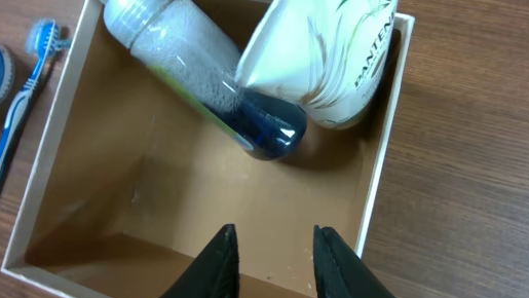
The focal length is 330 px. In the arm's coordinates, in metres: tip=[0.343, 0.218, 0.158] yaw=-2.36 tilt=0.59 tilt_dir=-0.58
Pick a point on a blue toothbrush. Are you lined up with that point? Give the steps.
Blue toothbrush: at (44, 43)
Going straight down, the gripper lands at: (314, 194)
Gap right in the picture ≈ -0.248 m
Gap up in the picture ≈ 0.132 m
Picture right, in the arm's axes = (cos(yaw), sin(yaw)) = (cos(-2.36), sin(-2.36)) = (-0.710, -0.704)
Picture up, in the arm's axes = (-sin(yaw), cos(yaw)) = (0.704, -0.710)
Move = gap right * picture right + gap up * picture up = -0.248 * (-0.710, -0.704) + 0.132 * (0.704, -0.710) = (0.269, 0.081) m
Goal = tip + move = (0.343, 0.218) + (0.269, 0.081) = (0.612, 0.299) m
Length of the move = sqrt(0.269^2 + 0.081^2) = 0.281 m
Lined up (within 0.02 m)? 0.281 >= 0.02, so no
